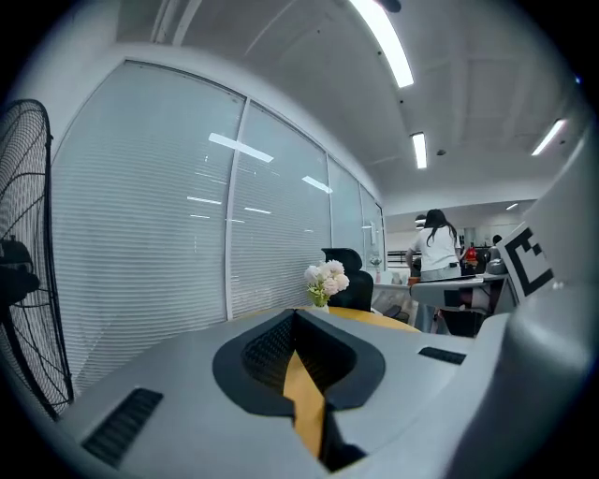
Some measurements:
> Guess how far the point at [281, 185] is from the lens.
The depth is 108.4 centimetres.
> How far is the point at [178, 273] away from the point at [326, 149]?
Best guess: 197.8 centimetres.
> How far into the scene is the point at [326, 149], counting from the camera?
164.9 centimetres or so.
> Distance from camera to the point at [264, 156]: does it exceed 55 centimetres? Answer yes or no.
Yes
> From this vantage point, how far off is the point at [178, 273]?
Approximately 56.5 centimetres.
> How far is the point at [296, 185] from where the picture was taken?
About 121.0 centimetres.
> Give the range difference of the point at [236, 306] relative to the point at [182, 228].
Close to 16.2 centimetres.
> What's the 3D distance the point at [236, 306] to the point at [264, 156]?
Approximately 106.6 centimetres.
